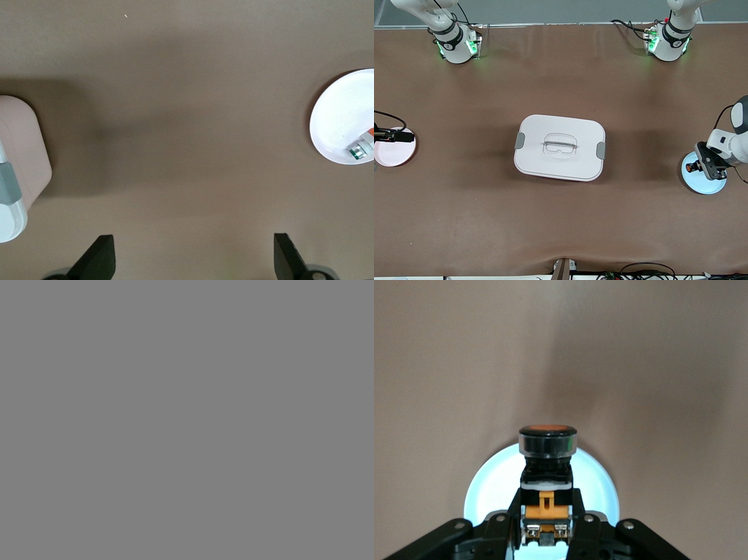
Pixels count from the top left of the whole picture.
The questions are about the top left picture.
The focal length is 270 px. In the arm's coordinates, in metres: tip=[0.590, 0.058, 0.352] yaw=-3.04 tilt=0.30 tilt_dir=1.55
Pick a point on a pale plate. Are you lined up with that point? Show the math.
Pale plate: at (357, 105)
Spot straight below the gripper: (211, 94)
Error right in the image ≈ 0.269 m
Error up in the image ≈ -0.021 m
Image right, in the arm's axes = (cos(yaw), sin(yaw)) = (cos(-3.04), sin(-3.04)) = (-0.995, -0.101)
Image up, in the arm's axes = (-sin(yaw), cos(yaw)) = (0.101, -0.995)
Move = error right · image right + error up · image up = 0.269 · (-0.995, -0.101) + (-0.021) · (0.101, -0.995) = (-0.270, -0.006) m
Target = tip + move = (0.590, 0.058) + (-0.270, -0.006) = (0.320, 0.052) m
Length of the move = √((-0.270)² + (-0.006)²) = 0.270 m
Lined up (within 0.02 m)? 0.270 ≥ 0.02, so no
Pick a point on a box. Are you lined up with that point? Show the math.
Box: at (4, 153)
Spot straight below the gripper: (211, 94)
Error right in the image ≈ -0.288 m
Error up in the image ≈ -0.044 m
Image right, in the arm's axes = (cos(yaw), sin(yaw)) = (cos(-3.04), sin(-3.04)) = (-0.995, -0.101)
Image up, in the arm's axes = (-sin(yaw), cos(yaw)) = (0.101, -0.995)
Move = error right · image right + error up · image up = -0.288 · (-0.995, -0.101) + (-0.044) · (0.101, -0.995) = (0.282, 0.073) m
Target = tip + move = (0.590, 0.058) + (0.282, 0.073) = (0.872, 0.131) m
Length of the move = √(0.282² + 0.073²) = 0.291 m
Lined up (within 0.02 m)? 0.291 ≥ 0.02, so no
